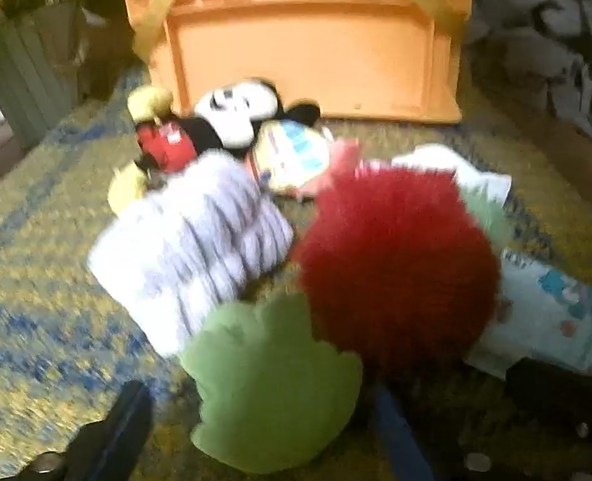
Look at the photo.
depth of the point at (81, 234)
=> 22cm.
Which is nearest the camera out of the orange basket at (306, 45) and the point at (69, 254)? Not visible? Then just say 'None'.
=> The point at (69, 254).
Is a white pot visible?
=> No.
